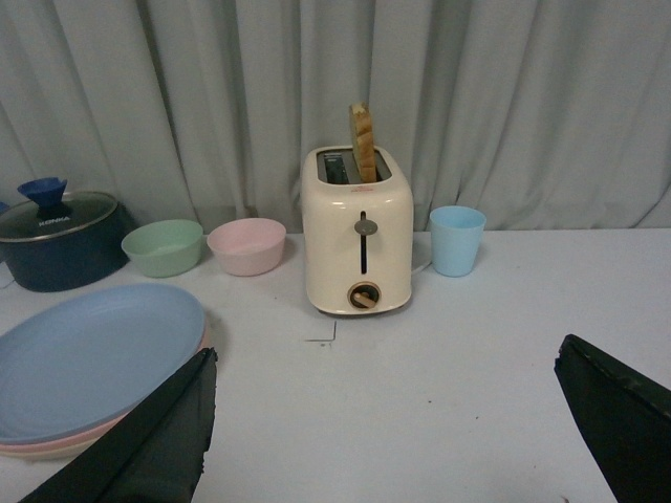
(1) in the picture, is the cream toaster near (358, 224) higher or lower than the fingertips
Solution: Higher.
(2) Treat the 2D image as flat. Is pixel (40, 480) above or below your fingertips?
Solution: Below.
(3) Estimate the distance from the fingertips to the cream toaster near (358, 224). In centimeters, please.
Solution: 34.2 cm.
